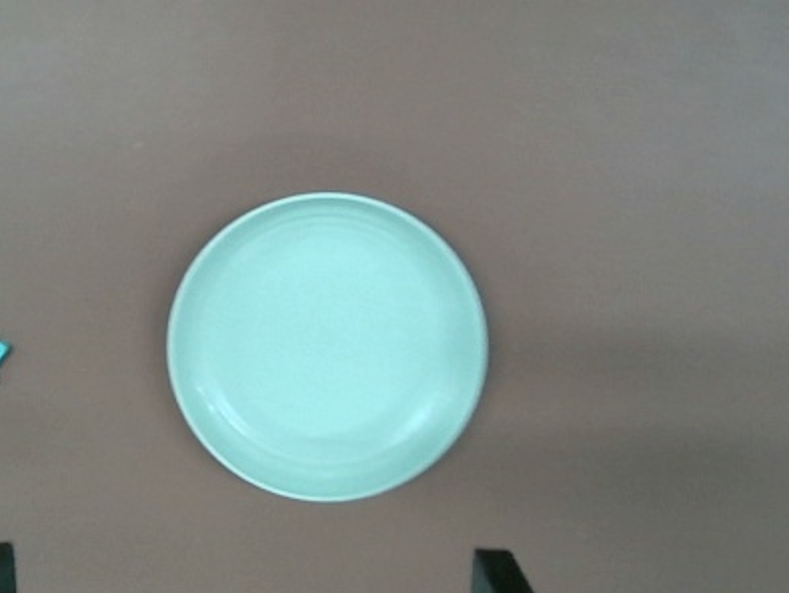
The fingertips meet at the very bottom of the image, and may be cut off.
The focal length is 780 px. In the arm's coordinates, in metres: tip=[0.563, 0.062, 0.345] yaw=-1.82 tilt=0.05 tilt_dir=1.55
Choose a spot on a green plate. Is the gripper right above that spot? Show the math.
Green plate: at (329, 343)
Spot straight below the gripper: (304, 308)
Offset right in the image ≈ 0.017 m
Offset up in the image ≈ -0.022 m
Image right, in the arm's axes = (cos(yaw), sin(yaw)) = (cos(-1.82), sin(-1.82)) = (-0.247, -0.969)
Image up, in the arm's axes = (-sin(yaw), cos(yaw)) = (0.969, -0.247)
Move = offset right × image right + offset up × image up = 0.017 × (-0.247, -0.969) + (-0.022) × (0.969, -0.247) = (-0.026, -0.011) m
Target = tip + move = (0.563, 0.062) + (-0.026, -0.011) = (0.537, 0.051) m
Length of the move = √((-0.026)² + (-0.011)²) = 0.028 m
Lined up (within 0.02 m)? 0.028 ≥ 0.02, so no
